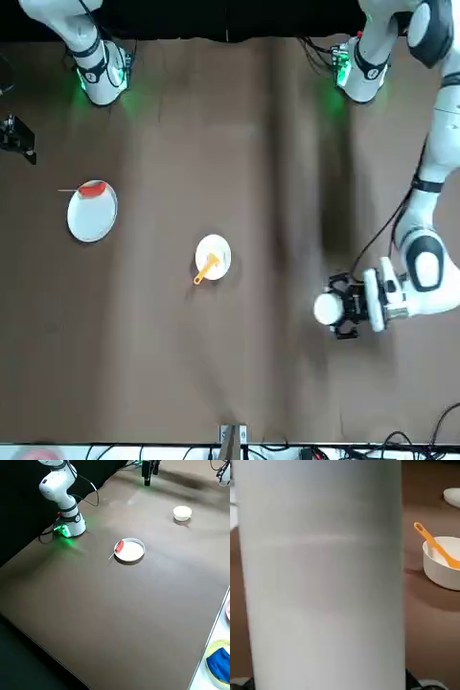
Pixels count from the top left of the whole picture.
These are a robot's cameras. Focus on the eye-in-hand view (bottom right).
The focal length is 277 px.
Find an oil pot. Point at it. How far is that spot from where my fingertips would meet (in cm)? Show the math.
Where the fingertips would meet: pixel (340, 659), depth ≈ 15.6 cm
Oil pot: pixel (322, 567), depth ≈ 8.2 cm
Forward = object depth - fingertip depth = 8.2 - 15.6 = -7.4 cm
Right of the fingertips ≈ -0.1 cm
Down from the fingertips ≈ -5.1 cm
Distance = sqrt(forward^2 + right^2 + down^2) = sqrt((-7.4)^2 + (-0.1)^2 + (-5.1)^2) = 9.0 cm
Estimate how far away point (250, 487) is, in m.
0.083
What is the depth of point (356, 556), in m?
0.084
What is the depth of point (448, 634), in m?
0.361
